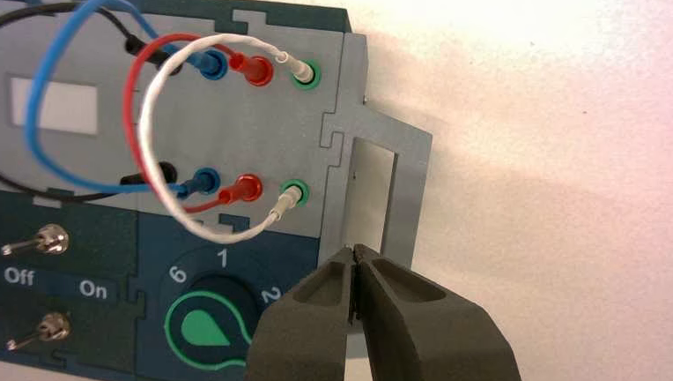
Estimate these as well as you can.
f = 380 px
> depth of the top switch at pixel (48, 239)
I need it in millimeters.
204
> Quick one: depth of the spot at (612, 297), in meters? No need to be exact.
0.25
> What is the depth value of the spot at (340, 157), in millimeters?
185
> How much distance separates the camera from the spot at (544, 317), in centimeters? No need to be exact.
26
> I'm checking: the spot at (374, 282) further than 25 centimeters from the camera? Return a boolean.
False
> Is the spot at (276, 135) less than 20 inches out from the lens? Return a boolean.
True
